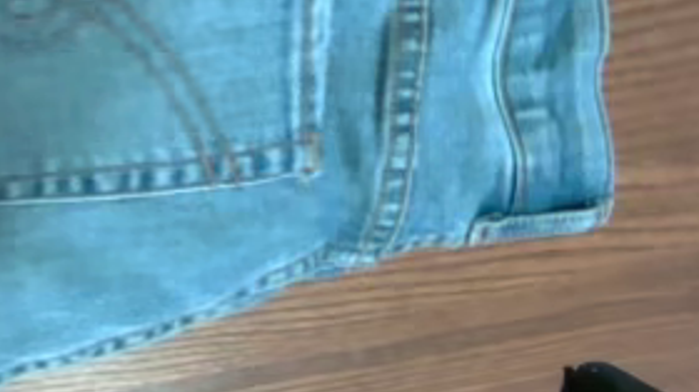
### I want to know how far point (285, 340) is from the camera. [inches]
around 13.8 inches

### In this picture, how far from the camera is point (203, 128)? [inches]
around 10.7 inches

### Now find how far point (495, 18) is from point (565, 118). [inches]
around 2.5 inches

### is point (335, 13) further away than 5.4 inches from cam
yes

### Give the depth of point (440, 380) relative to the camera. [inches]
around 15.9 inches

